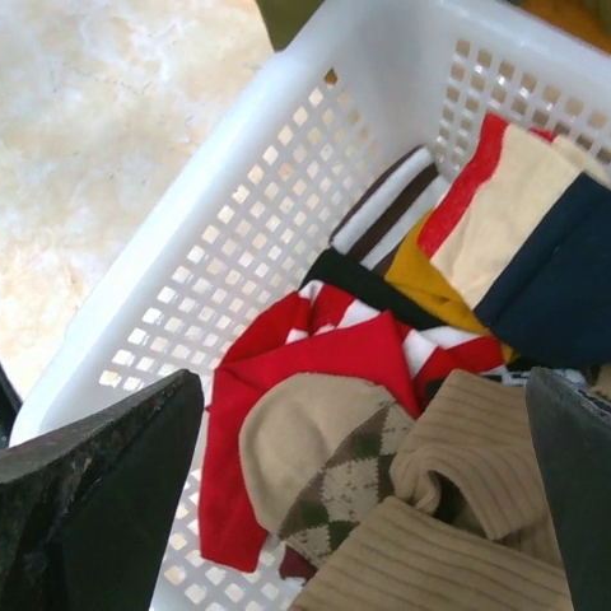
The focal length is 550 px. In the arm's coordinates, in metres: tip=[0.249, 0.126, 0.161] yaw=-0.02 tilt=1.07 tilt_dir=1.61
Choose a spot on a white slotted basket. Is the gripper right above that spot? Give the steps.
White slotted basket: pixel (435, 60)
Where the gripper would land: (388, 397)
Gap right in the image ≈ 0.023 m
Gap up in the image ≈ 0.144 m
Image right, in the arm's axes = (cos(yaw), sin(yaw)) = (cos(-0.02), sin(-0.02)) = (1.000, -0.020)
Image up, in the arm's axes = (-sin(yaw), cos(yaw)) = (0.020, 1.000)
Move = gap right × image right + gap up × image up = 0.023 × (1.000, -0.020) + 0.144 × (0.020, 1.000) = (0.026, 0.144) m
Goal = tip + move = (0.249, 0.126) + (0.026, 0.144) = (0.275, 0.270) m
Length of the move = √(0.026² + 0.144²) = 0.146 m
Lined up (within 0.02 m)? 0.146 ≥ 0.02, so no
